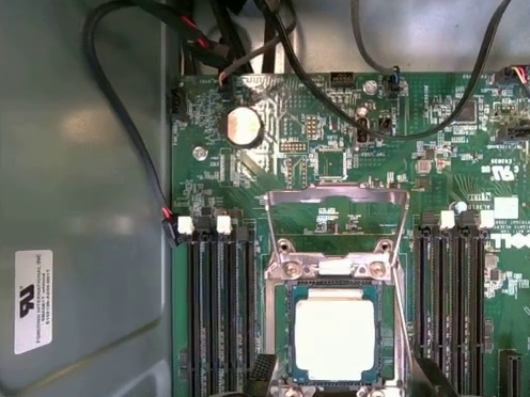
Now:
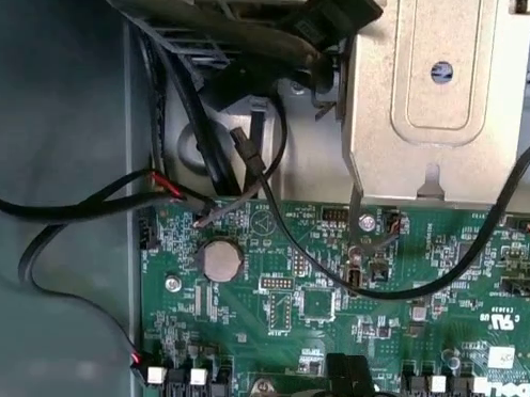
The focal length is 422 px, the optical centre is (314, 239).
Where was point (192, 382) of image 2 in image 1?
[218, 229]
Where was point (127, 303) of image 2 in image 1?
[160, 165]
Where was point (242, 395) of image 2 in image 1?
[264, 258]
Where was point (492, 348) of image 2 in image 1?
[496, 199]
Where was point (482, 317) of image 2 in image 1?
[483, 169]
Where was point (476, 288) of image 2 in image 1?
[474, 142]
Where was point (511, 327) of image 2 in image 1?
[511, 177]
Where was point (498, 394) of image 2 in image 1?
[508, 245]
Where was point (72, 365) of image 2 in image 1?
[115, 169]
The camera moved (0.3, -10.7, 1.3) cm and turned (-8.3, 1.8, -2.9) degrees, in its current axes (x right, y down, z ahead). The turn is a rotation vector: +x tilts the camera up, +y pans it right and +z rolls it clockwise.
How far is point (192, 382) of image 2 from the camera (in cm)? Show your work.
In image 1: (218, 229)
Lens distortion: small
Without the rotation = (218, 229) rotated by (8.3, -1.8, 2.9) degrees = (205, 162)
Shift in y = 162 − 382 = -220 px
Pixels from centre = 162 − 239 = -77 px
Depth = (focal length × move down − pixels from centre × move ahead) / shift = (422 × (-10.7) − (-77) × 1.3) / (-220) = (-4515.4 − (-100.1)) / (-220) = -4415.3 / (-220) = 20.1 cm
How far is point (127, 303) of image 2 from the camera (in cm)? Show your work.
In image 1: (160, 165)
Lens distortion: small
Without the rotation = (160, 165) rotated by (8.3, -1.8, 2.9) degrees = (144, 90)
Shift in y = 90 − 303 = -213 px
Pixels from centre = 90 − 239 = -149 px
Depth = (focal length × move down − pixels from centre × move ahead) / shift = (422 × (-10.7) − (-149) × 1.3) / (-213) = (-4515.4 − (-193.7)) / (-213) = -4321.7 / (-213) = 20.3 cm
